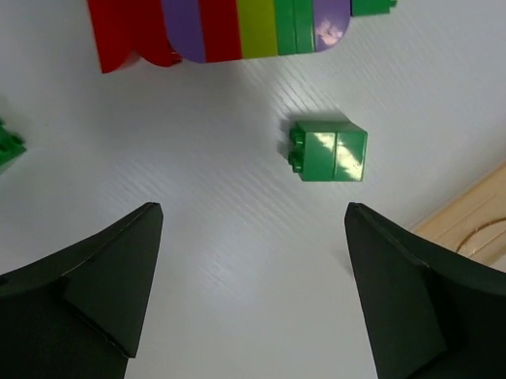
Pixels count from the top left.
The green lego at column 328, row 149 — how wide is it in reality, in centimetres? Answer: 4.7 cm.
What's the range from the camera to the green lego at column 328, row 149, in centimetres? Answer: 22.7 cm.
